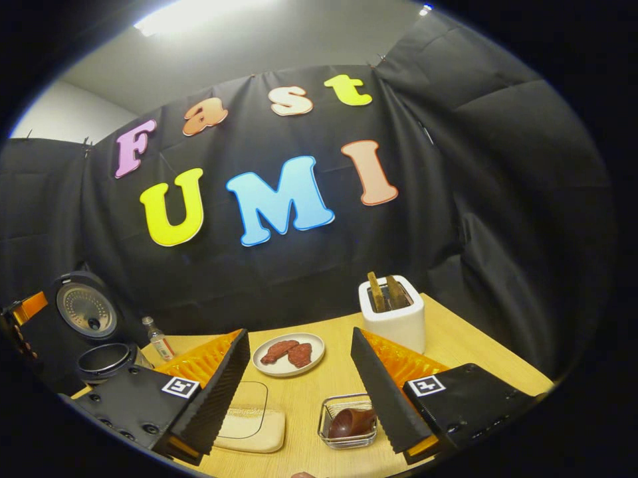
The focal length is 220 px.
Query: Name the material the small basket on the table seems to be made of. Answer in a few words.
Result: Metal wire
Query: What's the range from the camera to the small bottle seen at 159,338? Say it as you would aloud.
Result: Eighteen inches.
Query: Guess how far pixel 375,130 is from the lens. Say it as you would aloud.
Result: Thirty-two inches.
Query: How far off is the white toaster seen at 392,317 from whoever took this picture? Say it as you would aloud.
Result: Fourteen inches.
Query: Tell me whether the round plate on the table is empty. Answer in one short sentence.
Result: No, there are reddish-brown pieces of food on the plate.
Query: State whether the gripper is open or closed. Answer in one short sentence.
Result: The gripper is open.
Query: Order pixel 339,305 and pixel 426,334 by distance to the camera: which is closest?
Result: Pixel 426,334.
